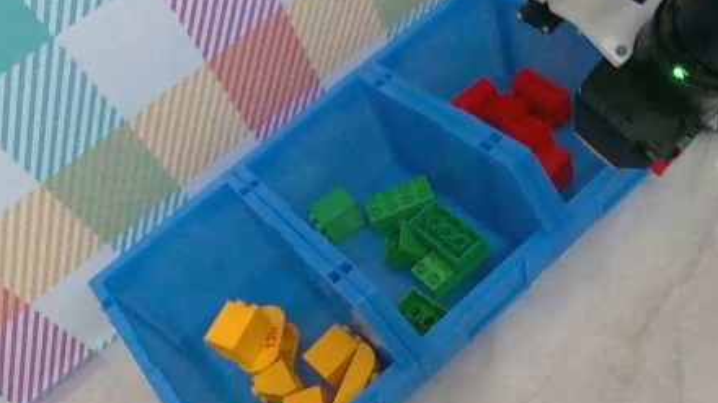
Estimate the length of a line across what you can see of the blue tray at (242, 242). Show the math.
Real size ~ 24.6 cm
Edges: (287, 126), (471, 340)
Size in the image = sqrt((471 - 287)**2 + (340 - 126)**2) = 282 px
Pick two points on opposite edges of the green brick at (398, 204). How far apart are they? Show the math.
Real size ~ 6.2 cm
Edges: (369, 217), (431, 191)
Size in the image = sqrt((431 - 369)**2 + (217 - 191)**2) = 67 px
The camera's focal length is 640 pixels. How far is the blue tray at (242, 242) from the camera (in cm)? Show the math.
Distance = focal length * real size / size in the image = 640 * 24.6 / 282 = 55.8 cm
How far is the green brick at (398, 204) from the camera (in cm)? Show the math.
Distance = focal length * real size / size in the image = 640 * 6.2 / 67 = 59.2 cm
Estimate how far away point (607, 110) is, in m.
0.347
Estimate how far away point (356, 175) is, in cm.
62.6
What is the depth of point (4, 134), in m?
0.498
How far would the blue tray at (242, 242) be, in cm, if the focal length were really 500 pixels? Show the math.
Distance = focal length * real size / size in the image = 500 * 24.6 / 282 = 43.6 cm
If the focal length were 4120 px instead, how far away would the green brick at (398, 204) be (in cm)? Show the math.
Distance = focal length * real size / size in the image = 4120 * 6.2 / 67 = 381.3 cm
